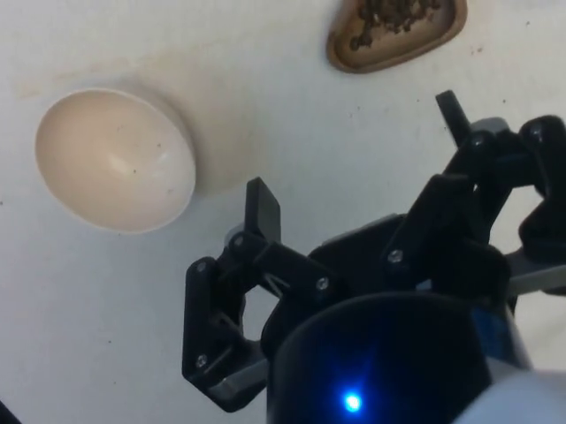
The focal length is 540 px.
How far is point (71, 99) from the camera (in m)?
0.38
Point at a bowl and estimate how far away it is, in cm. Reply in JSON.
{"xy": [112, 158], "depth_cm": 44.9}
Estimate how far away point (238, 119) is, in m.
0.43
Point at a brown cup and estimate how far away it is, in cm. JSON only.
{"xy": [391, 34], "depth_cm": 37.9}
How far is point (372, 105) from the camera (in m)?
0.41
